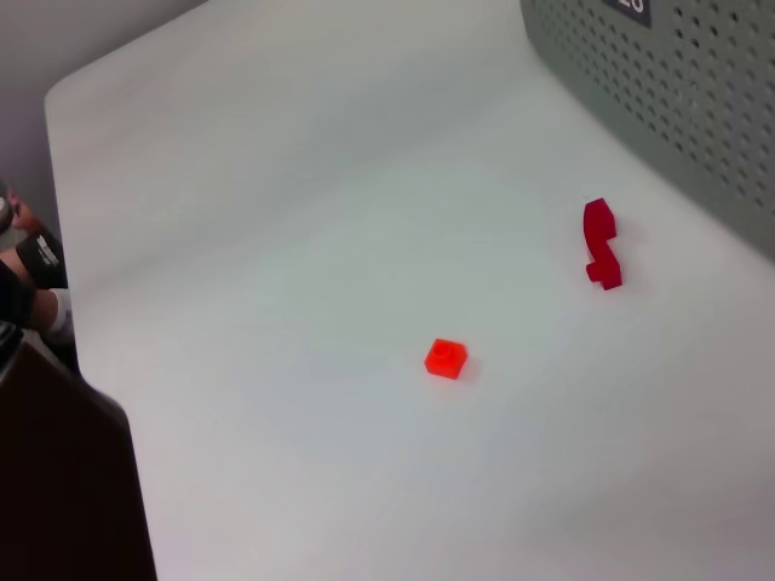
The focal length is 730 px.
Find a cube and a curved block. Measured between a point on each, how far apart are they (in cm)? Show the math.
Cube: pixel (446, 357), depth ≈ 35.8 cm
Curved block: pixel (598, 245), depth ≈ 36.7 cm
Gap in the image plane ≈ 9.5 cm
Depth gap = 36.7 − 35.8 = 0.9 cm
Total distance = √(gap in the image plane² + depth gap²) = √(9.5² + 0.9²) = 9.5 cm
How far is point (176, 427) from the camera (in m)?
0.40
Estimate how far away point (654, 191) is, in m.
0.39
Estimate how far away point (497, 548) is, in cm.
30.4
